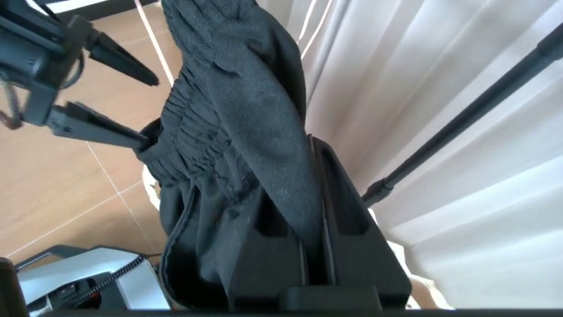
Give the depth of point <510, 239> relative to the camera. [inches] 32.3
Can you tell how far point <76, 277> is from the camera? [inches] 35.0
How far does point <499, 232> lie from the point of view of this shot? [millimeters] 839
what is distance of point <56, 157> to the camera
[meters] 1.302
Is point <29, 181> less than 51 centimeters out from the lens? Nope.
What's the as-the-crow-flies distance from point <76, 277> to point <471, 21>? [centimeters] 129.3
